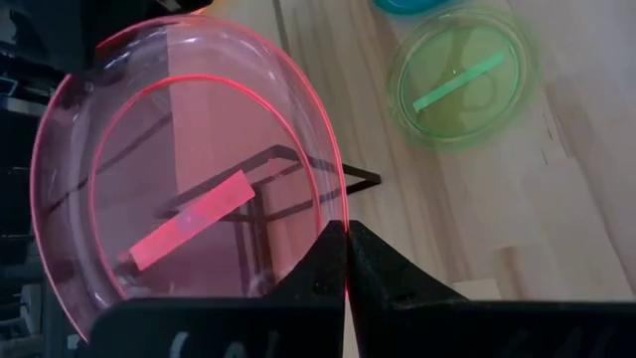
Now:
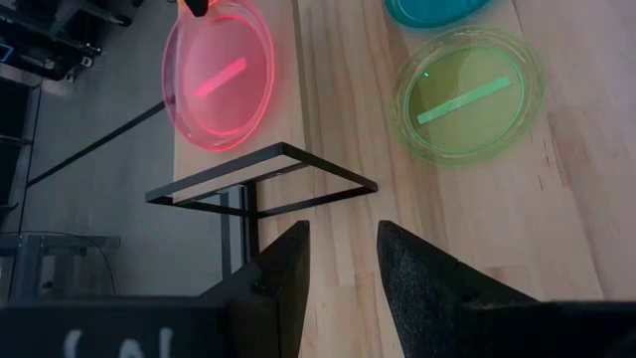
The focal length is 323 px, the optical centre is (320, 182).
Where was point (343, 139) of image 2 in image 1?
[341, 135]
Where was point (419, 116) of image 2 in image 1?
[415, 103]
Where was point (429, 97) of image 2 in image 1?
[423, 83]
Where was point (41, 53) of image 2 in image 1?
[44, 83]
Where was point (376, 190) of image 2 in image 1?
[379, 182]
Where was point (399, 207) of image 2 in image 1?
[405, 196]
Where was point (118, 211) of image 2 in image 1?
hidden
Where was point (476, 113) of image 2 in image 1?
[471, 94]
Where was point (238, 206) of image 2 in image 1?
[246, 212]
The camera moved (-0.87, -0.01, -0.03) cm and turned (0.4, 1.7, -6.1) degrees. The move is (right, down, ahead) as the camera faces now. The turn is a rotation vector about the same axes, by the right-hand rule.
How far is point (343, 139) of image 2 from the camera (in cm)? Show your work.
In image 1: (341, 135)
Lens distortion: small
Without the rotation = (341, 135) rotated by (-0.4, -1.7, 6.1) degrees = (336, 139)
Disparity in x = 336 - 343 = -7 px, too small to triangulate
Depth ≈ 43.3 cm
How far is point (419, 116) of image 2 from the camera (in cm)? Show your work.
In image 1: (415, 103)
Lens distortion: small
Without the rotation = (415, 103) rotated by (-0.4, -1.7, 6.1) degrees = (412, 116)
Disparity in x = 412 - 419 = -7 px, too small to triangulate
Depth ≈ 37.8 cm
